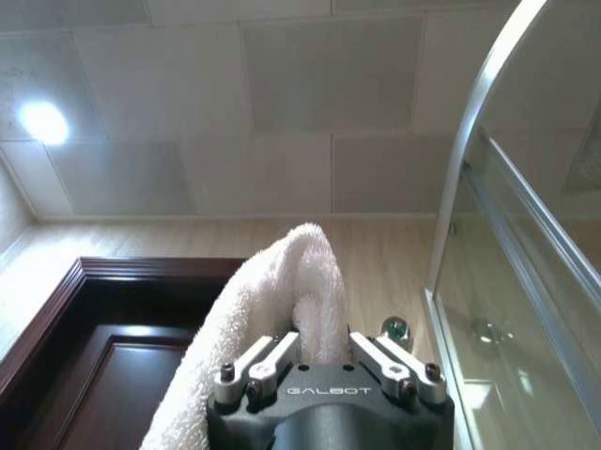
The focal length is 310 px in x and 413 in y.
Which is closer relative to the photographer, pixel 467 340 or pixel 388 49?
pixel 467 340

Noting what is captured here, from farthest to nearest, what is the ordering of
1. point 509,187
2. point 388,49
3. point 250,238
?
point 250,238 → point 388,49 → point 509,187

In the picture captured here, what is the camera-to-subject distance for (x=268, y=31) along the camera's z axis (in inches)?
40.66

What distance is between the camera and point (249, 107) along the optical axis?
115.7 cm

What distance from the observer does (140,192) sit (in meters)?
1.378

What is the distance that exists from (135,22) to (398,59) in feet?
3.022

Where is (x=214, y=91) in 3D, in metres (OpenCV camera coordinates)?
(-0.339, -0.391, 1.140)

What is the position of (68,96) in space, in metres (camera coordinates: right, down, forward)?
(-0.943, -0.399, 1.198)

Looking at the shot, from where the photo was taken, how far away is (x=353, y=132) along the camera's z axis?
1175mm

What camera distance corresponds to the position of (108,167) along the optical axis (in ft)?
4.363

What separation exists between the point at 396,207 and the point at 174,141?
3.151 feet

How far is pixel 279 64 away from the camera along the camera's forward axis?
1.078m

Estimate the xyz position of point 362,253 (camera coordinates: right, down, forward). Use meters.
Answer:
(0.232, 0.071, 1.212)

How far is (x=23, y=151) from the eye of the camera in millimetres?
1334

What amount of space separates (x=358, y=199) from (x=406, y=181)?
0.203 meters

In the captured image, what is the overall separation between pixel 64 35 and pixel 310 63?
2.945 ft

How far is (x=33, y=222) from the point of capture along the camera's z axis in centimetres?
149.2

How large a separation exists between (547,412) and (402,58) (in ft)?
2.813

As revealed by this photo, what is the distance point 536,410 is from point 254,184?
1069mm

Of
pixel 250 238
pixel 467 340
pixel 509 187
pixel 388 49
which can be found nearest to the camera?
pixel 509 187

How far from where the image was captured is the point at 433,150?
1183mm

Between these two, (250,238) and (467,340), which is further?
(250,238)
